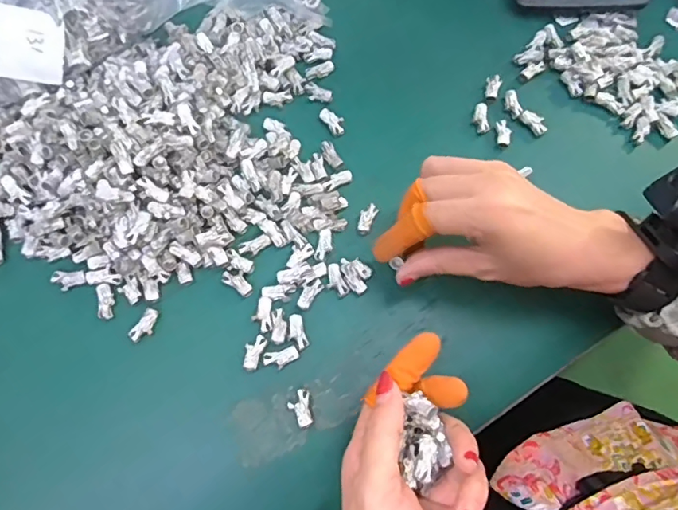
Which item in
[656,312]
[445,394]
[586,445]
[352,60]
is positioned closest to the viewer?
[445,394]

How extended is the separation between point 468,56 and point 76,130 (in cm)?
30.4

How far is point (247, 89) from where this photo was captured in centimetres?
38.3

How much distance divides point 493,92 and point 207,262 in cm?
25.9

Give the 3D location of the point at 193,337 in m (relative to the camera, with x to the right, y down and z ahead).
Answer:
(-0.094, 0.054, 0.331)

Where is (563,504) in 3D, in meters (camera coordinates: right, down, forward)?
(0.143, 0.159, 0.324)

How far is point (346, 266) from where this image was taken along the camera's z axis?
13.58 inches

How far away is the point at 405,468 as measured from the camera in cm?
26.2

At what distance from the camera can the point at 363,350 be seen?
337mm

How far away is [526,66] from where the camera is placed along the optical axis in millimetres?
416

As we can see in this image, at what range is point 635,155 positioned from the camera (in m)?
0.403

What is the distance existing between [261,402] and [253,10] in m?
0.306

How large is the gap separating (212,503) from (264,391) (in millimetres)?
70

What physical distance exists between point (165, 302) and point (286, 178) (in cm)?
11.9

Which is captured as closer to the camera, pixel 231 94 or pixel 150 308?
pixel 150 308

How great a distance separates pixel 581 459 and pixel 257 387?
8.77 inches

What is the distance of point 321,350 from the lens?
0.333m

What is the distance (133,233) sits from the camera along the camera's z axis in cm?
32.8

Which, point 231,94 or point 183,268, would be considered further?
point 231,94

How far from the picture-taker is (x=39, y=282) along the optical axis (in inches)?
13.09

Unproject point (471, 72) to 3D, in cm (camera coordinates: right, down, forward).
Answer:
(10.9, -15.0, 41.9)

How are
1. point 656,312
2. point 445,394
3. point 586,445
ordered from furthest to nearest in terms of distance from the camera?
1. point 586,445
2. point 656,312
3. point 445,394

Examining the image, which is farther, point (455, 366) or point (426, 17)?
point (426, 17)
